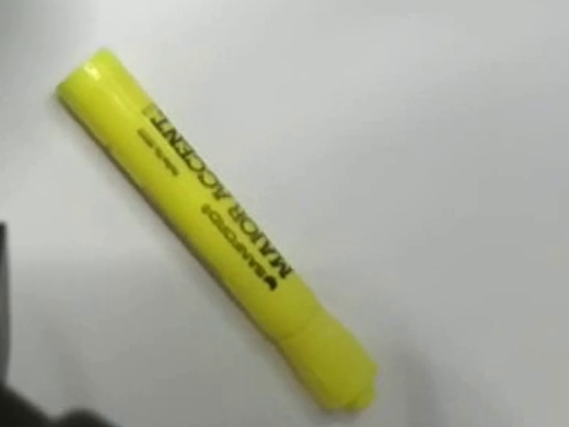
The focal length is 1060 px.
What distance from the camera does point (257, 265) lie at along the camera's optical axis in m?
0.288

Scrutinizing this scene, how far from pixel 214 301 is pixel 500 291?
0.080m

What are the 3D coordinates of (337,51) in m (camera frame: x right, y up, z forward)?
(0.014, 0.045, 0.302)

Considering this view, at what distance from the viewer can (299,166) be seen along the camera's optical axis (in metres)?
0.303

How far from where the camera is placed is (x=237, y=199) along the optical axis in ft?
0.986

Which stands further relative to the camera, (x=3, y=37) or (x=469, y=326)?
(x=469, y=326)

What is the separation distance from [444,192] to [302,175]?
0.040m

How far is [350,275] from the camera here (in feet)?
1.012

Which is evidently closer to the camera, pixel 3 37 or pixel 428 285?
pixel 3 37

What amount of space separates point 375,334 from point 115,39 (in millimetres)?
110

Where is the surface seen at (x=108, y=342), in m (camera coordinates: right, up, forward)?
(-0.050, -0.036, 0.298)

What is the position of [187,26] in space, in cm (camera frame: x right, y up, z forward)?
(-2.7, 5.2, 29.3)

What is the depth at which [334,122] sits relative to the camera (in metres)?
0.303

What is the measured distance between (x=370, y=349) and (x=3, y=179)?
0.114 metres

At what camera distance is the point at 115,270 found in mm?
296

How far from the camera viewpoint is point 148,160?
0.280 meters

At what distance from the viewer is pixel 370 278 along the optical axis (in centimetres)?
31.0

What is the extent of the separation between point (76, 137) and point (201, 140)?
0.035 m

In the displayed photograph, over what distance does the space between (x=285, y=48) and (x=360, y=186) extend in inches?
1.73

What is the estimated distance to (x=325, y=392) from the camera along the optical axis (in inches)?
11.74
